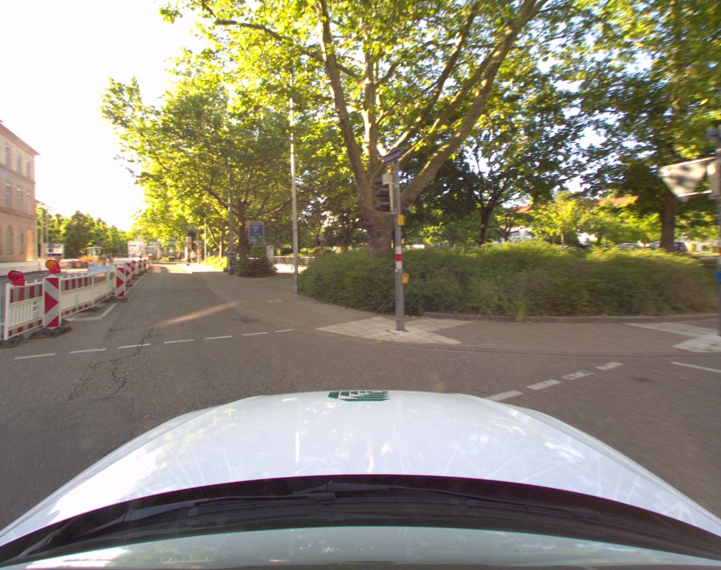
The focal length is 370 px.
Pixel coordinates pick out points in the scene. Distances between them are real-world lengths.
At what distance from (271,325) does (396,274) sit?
3.23 metres

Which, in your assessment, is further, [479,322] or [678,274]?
[678,274]

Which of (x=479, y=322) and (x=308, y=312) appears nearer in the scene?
(x=479, y=322)

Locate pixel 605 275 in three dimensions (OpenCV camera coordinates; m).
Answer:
(5.19, -0.22, 7.91)

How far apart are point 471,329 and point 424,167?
475 centimetres

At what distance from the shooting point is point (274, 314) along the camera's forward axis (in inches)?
387

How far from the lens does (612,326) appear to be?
7.17 meters

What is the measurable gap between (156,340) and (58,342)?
1.80 metres

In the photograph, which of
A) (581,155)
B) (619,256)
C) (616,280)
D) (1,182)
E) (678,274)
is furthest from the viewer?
(1,182)

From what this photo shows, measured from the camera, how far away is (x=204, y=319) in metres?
9.34

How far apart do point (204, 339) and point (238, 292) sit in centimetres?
825

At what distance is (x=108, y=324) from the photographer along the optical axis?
854 centimetres

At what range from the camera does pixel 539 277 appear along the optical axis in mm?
7970

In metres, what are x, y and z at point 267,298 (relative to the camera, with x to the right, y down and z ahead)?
(-3.27, 0.45, 12.89)

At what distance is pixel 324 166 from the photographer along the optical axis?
940cm

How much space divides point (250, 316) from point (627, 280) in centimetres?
872

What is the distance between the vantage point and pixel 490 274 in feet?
31.9

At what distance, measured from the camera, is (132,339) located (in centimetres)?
702

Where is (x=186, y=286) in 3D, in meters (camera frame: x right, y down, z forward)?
(-8.80, 0.04, 18.45)

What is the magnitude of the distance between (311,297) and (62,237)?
6903 centimetres

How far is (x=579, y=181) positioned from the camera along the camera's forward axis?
50.5 ft

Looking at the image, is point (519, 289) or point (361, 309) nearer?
point (519, 289)

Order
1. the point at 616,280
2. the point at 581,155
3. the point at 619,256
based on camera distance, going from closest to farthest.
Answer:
the point at 616,280
the point at 619,256
the point at 581,155
